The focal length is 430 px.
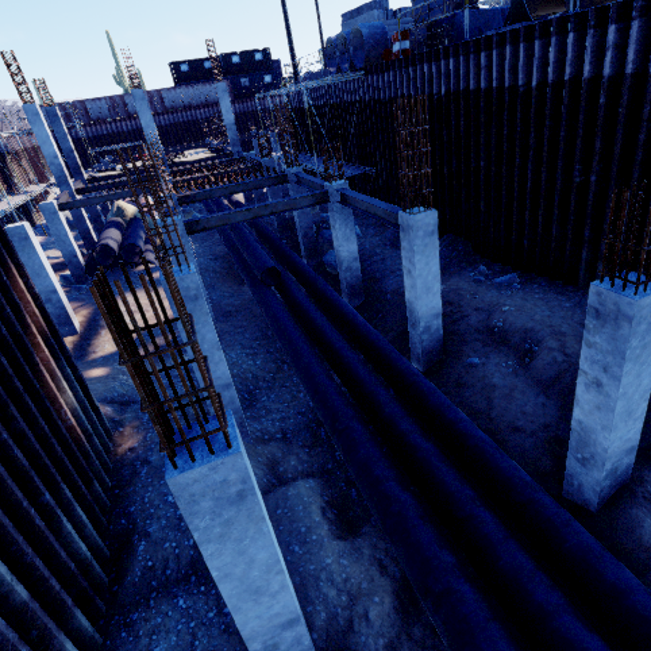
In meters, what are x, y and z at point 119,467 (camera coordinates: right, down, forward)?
(-4.35, 3.04, 9.52)

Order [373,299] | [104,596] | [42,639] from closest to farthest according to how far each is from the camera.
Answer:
[42,639], [104,596], [373,299]

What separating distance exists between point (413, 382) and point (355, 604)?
3905mm

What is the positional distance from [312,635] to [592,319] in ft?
19.0

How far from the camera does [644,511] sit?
18.9ft

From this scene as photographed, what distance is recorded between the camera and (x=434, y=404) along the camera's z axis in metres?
7.88

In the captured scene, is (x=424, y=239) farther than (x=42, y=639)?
Yes

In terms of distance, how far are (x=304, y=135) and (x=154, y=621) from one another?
27643 millimetres

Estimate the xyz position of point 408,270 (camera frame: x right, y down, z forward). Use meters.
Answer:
(1.92, -1.24, 9.72)

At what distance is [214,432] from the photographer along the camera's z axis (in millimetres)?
3475

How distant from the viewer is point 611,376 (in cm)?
516

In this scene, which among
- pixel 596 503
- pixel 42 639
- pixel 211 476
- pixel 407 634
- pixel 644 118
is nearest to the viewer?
pixel 211 476

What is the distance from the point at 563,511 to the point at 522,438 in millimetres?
2384

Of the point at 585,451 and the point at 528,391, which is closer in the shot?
the point at 585,451

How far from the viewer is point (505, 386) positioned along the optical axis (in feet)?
29.3

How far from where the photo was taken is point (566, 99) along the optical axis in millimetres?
9487

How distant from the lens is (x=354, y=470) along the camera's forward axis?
23.2 ft

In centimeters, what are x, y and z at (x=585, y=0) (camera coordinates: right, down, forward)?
(728, -906, 1160)

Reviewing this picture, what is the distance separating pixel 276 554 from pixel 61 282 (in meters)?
23.2

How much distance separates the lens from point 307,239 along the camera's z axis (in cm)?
1884

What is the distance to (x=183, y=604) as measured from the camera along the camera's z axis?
274 inches

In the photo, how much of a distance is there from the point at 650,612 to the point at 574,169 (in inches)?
354

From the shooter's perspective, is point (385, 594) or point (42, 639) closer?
point (42, 639)
